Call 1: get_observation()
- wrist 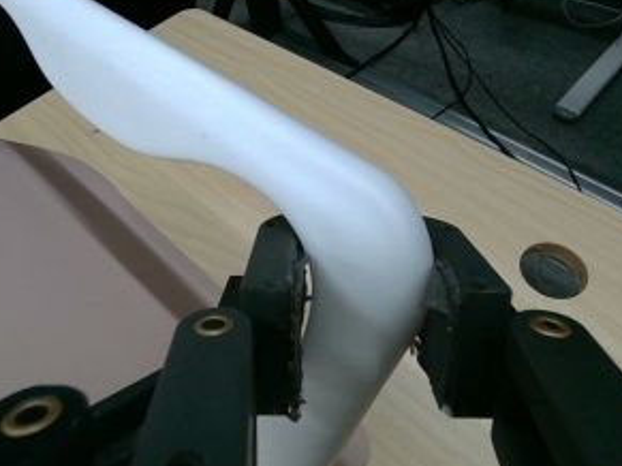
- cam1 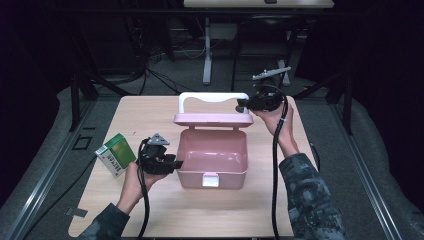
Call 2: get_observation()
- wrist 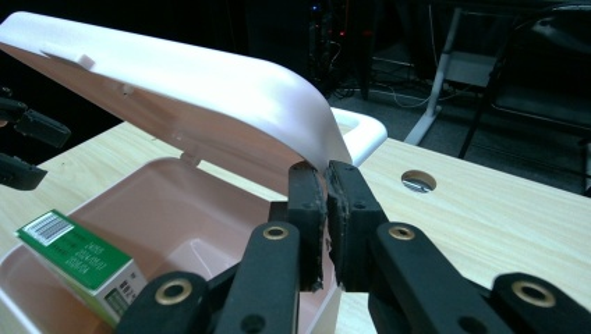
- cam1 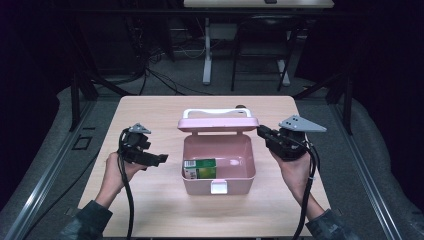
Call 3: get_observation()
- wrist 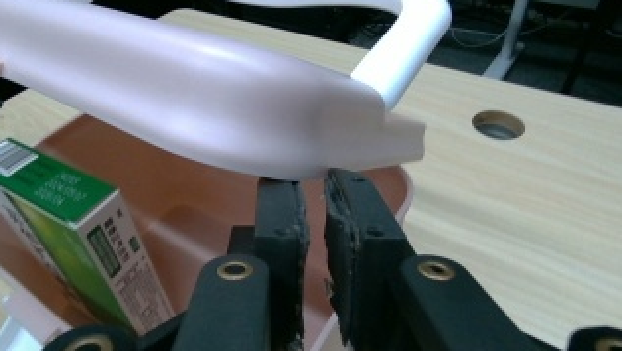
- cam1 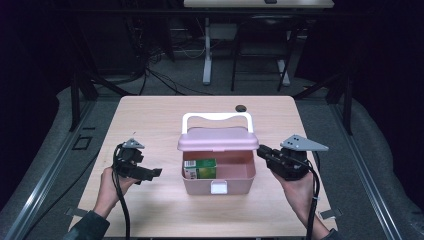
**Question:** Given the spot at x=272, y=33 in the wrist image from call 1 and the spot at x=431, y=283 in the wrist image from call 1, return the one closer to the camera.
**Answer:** the spot at x=431, y=283 in the wrist image from call 1

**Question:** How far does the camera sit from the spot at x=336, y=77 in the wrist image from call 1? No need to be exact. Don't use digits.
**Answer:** fifty-one centimetres

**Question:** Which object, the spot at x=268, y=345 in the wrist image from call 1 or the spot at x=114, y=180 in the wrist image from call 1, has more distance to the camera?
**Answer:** the spot at x=114, y=180 in the wrist image from call 1

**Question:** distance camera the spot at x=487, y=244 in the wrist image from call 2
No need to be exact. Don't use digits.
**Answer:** thirty-six centimetres

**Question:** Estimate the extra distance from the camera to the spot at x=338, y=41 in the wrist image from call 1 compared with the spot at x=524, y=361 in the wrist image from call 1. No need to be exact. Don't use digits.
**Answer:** one hundred fifty-one centimetres

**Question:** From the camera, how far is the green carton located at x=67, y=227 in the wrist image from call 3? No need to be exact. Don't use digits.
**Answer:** eighteen centimetres

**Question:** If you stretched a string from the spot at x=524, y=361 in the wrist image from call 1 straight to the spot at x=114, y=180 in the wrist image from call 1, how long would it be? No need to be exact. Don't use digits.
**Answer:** forty-five centimetres

